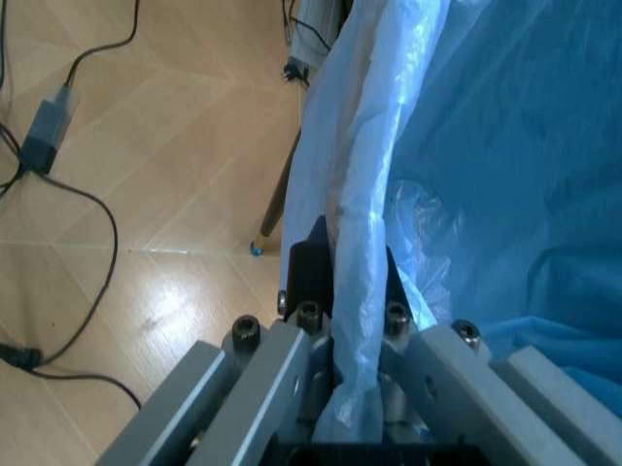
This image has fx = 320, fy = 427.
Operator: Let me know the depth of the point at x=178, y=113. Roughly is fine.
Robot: 87 centimetres
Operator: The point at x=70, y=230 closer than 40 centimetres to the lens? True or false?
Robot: false
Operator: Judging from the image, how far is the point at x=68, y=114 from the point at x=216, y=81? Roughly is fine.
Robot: 37 centimetres
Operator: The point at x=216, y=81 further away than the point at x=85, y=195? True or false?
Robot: true
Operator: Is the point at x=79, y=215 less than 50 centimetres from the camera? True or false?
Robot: false
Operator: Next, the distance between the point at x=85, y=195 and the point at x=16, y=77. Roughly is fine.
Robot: 28 centimetres
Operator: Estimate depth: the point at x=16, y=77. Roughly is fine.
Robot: 77 centimetres
